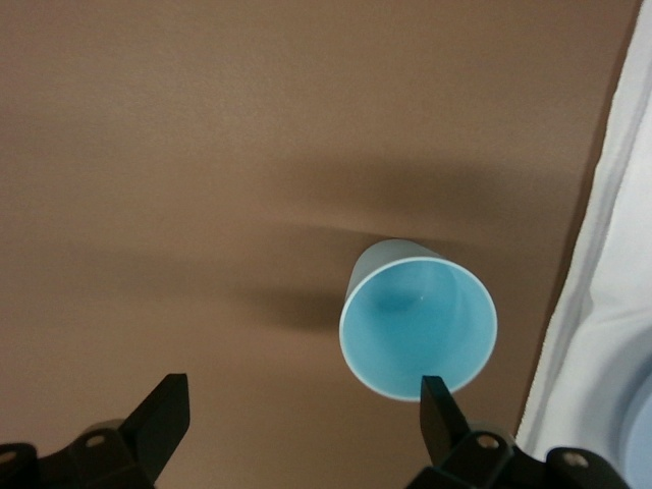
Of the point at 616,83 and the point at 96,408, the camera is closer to the point at 616,83.
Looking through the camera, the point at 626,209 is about 26 cm away.
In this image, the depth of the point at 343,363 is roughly 28 cm.
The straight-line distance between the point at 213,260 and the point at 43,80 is 15 cm.
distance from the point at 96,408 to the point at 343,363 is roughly 19 cm
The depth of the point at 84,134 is 25 cm.
